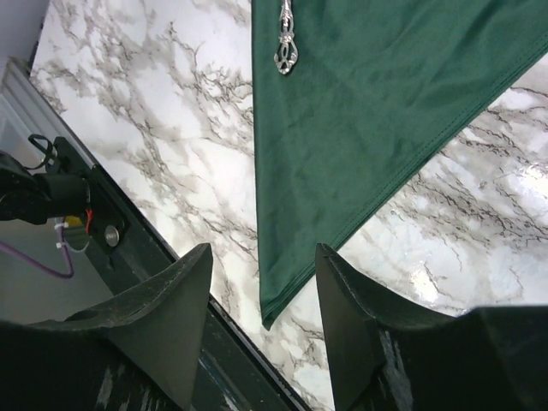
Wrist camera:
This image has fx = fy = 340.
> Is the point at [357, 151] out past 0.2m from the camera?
Yes.
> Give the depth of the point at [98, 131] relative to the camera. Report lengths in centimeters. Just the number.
47.4
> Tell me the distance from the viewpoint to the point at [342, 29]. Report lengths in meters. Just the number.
0.292
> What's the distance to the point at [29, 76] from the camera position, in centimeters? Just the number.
55.7
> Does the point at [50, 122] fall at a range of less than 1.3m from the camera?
Yes.
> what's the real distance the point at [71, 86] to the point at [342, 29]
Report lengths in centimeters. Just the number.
41.7
